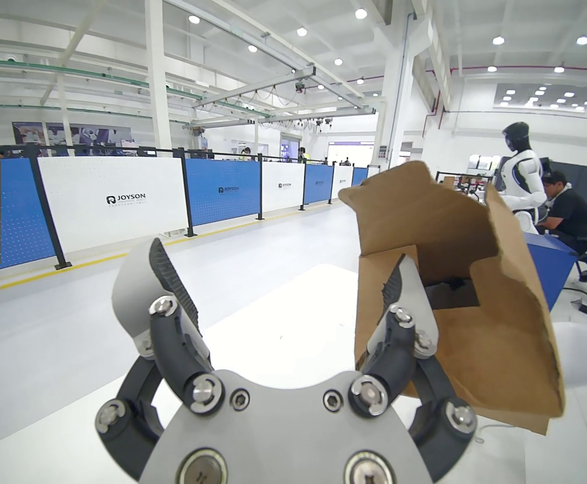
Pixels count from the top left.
- Quick one: the spot at <402, 40> or the spot at <86, 287>, which is farther out from the camera?
- The spot at <402, 40>.
- Could you estimate how far the spot at <254, 186> is from the camera? Give it in m.
- 3.81m.
- Does the spot at <300, 241> or the spot at <78, 195> sit farther from the camera?
- The spot at <300, 241>.
- Tell me the distance from the camera to the spot at <166, 294>. Give it in m.
- 0.09m.
- I want to know how far the spot at <174, 259> is from the camera. Give it in m.
- 2.38m.
- I want to know how far the spot at <166, 294> is from the spot at <78, 195>. Give it in m.
- 2.79m.
